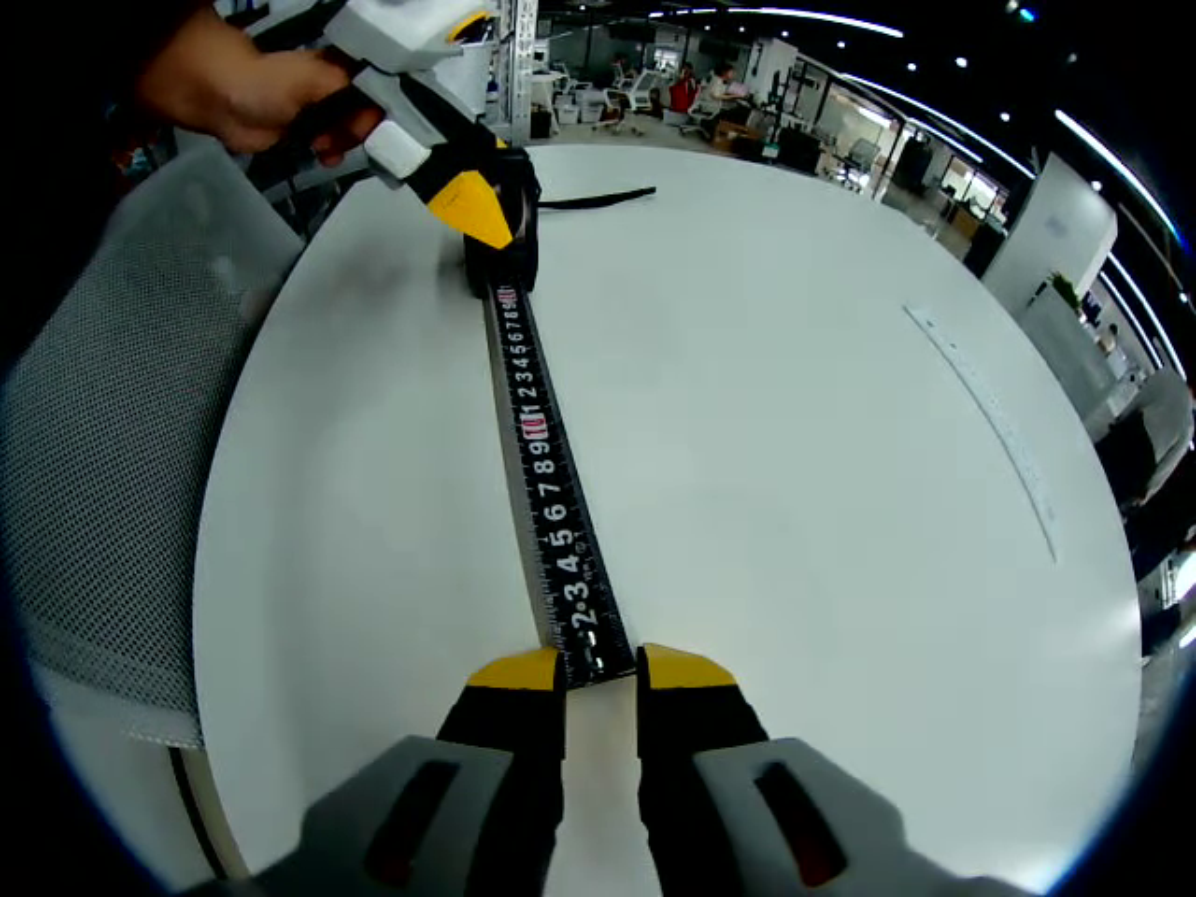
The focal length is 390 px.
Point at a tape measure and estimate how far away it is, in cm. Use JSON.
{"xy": [574, 608], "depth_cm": 11.9}
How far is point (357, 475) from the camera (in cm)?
15.3
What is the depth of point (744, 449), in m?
0.18
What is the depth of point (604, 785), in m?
0.10
